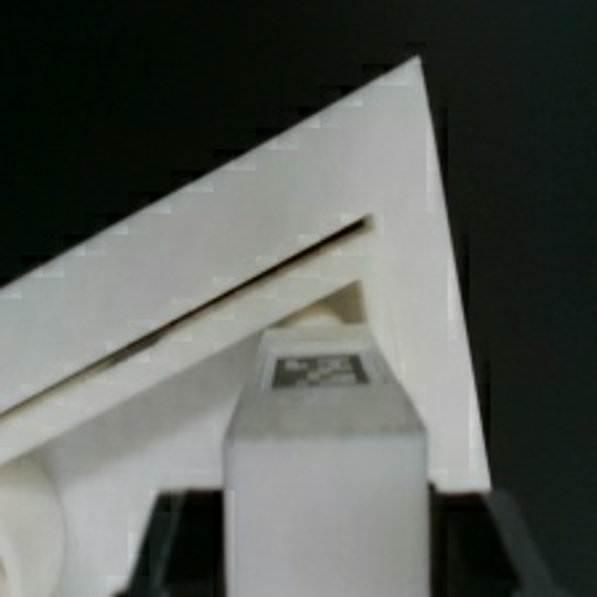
Answer this for the image: the held leg at <326, 441> closer to the camera than the point at <46, 291>?
=> yes
Estimate the distance between the camera and the point at <75, 286>. Measure in metres.
=> Looks like 0.124m.
Let me know the depth of the panel at <241, 267>. Measure in metres.
=> The panel at <241, 267> sits about 0.122m away.
